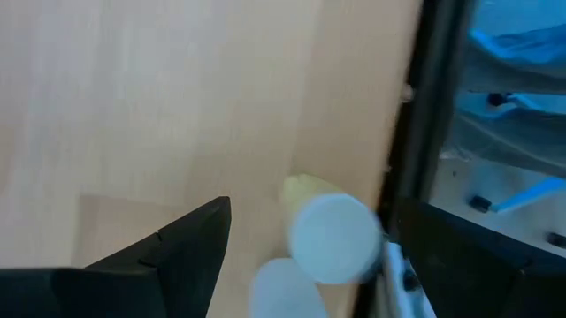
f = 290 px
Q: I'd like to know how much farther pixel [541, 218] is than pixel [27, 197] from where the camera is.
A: Pixel [541, 218] is farther by 988 millimetres.
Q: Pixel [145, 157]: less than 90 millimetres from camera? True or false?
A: false
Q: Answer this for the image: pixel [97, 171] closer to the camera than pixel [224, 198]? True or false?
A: false
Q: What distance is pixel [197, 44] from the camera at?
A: It's roughly 134 millimetres from the lens.
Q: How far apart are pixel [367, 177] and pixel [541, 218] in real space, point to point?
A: Estimated: 1387 millimetres.
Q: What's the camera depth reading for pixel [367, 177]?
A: 152 millimetres, roughly.
